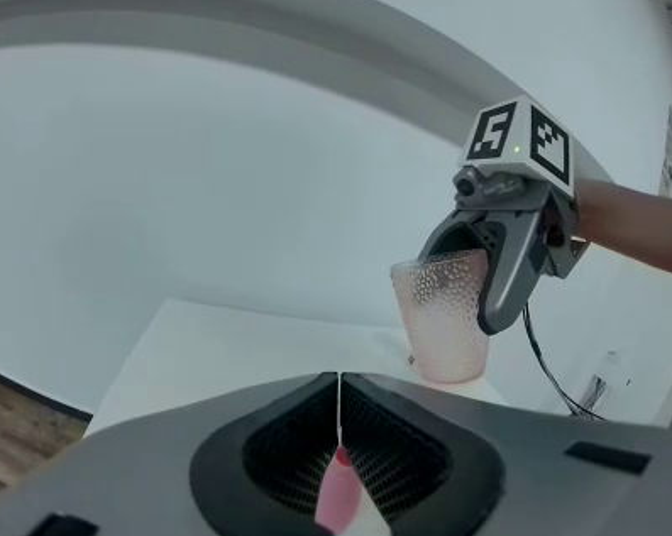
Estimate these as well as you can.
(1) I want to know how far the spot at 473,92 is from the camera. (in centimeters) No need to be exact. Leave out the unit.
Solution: 54
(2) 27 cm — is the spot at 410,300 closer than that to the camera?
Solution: yes
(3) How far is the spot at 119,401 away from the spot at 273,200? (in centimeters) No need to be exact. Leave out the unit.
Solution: 49
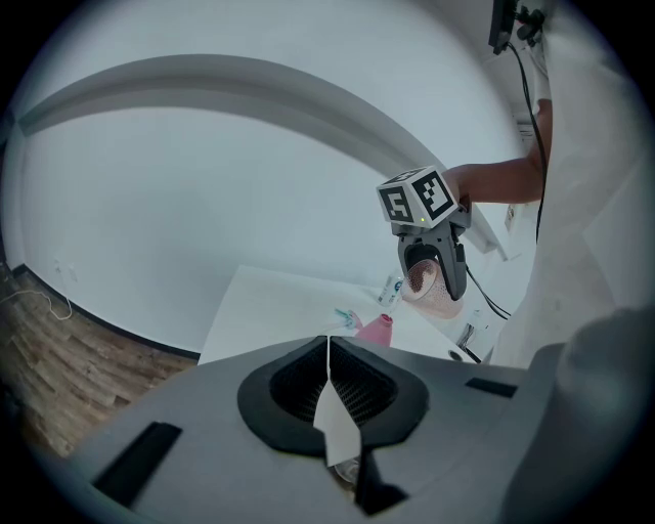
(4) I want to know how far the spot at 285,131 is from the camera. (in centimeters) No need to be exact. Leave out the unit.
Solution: 48
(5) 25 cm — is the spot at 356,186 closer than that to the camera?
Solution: no
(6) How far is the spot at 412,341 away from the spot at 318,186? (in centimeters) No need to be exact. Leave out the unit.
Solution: 67
